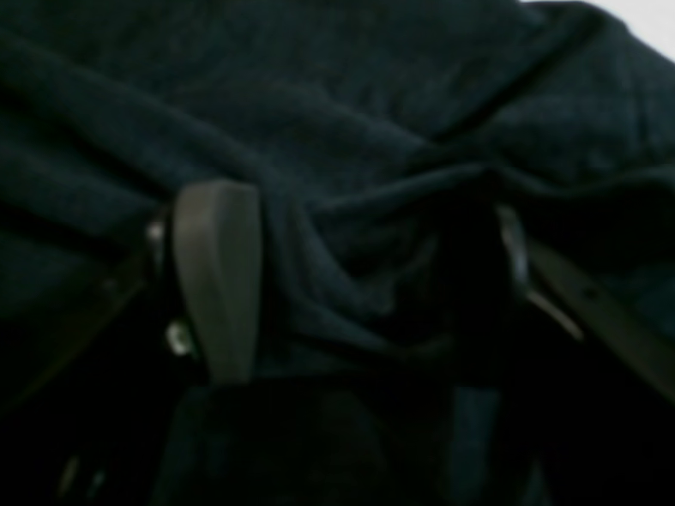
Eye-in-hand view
Quick check: how far is the surface at (232, 46) from the surface at (160, 44)? (in cm) Leave out the unit.
Answer: 1.8
How far off is the surface at (160, 44) from whoever took this picture? (in cm) Leave out the unit.
Answer: 12.1
Using depth, how far is the surface at (206, 4) from the surface at (331, 305)? (in cm) Leave out the unit.
Answer: 8.3
